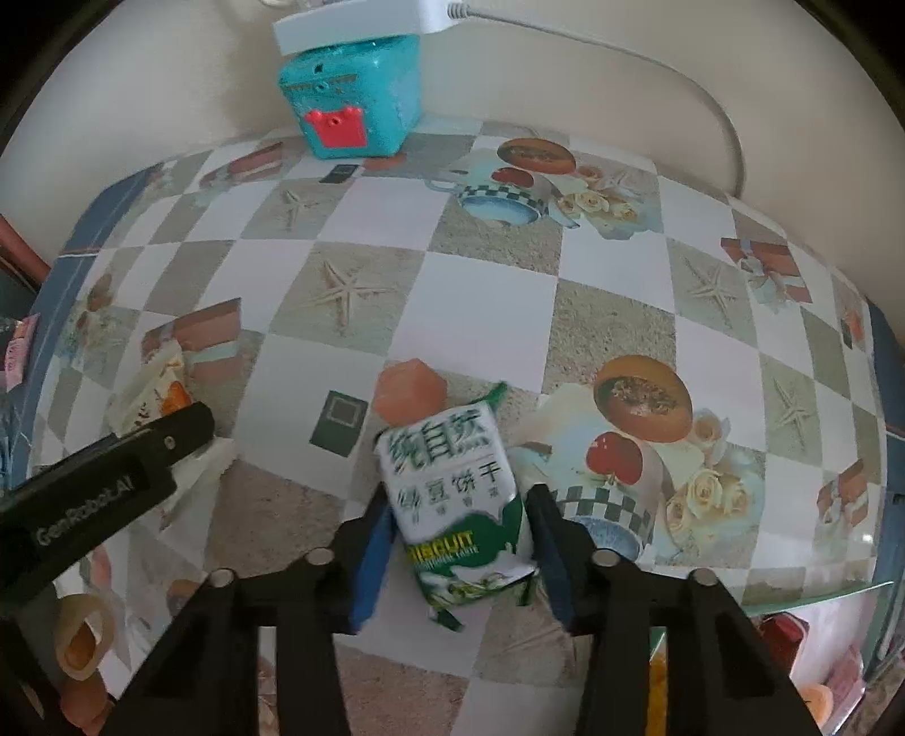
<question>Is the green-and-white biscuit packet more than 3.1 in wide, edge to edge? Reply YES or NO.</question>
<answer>NO</answer>
